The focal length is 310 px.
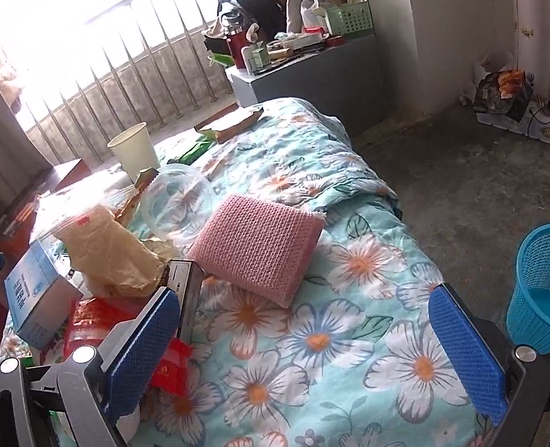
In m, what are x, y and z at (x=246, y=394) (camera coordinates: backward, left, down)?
(-0.215, 0.024, 0.133)

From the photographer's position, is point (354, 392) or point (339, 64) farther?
point (339, 64)

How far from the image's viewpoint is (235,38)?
1.082 meters

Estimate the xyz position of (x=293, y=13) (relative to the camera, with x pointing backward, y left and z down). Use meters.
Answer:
(-1.152, -0.067, -0.928)

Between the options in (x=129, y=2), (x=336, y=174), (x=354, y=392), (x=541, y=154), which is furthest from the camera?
(x=129, y=2)

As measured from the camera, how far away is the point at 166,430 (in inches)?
8.23

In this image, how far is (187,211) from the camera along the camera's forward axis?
0.394m

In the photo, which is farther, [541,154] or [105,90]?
[105,90]

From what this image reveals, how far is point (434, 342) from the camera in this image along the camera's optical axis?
0.632ft

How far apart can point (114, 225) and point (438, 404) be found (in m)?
0.275

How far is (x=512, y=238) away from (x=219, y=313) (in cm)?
82.8

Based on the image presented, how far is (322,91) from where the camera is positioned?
3.644 ft

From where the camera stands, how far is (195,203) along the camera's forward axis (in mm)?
399

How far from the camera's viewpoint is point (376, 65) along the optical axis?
113.6 centimetres

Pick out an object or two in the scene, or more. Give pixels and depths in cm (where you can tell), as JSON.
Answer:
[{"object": "grey cabinet", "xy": [330, 74], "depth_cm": 108.0}, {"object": "box", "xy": [36, 295]}, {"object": "patterned roll", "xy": [529, 14], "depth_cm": 68.1}, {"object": "clear lid", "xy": [177, 200]}]

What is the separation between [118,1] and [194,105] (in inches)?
41.86

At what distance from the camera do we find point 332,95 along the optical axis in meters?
1.135

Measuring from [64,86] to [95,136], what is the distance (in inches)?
19.28
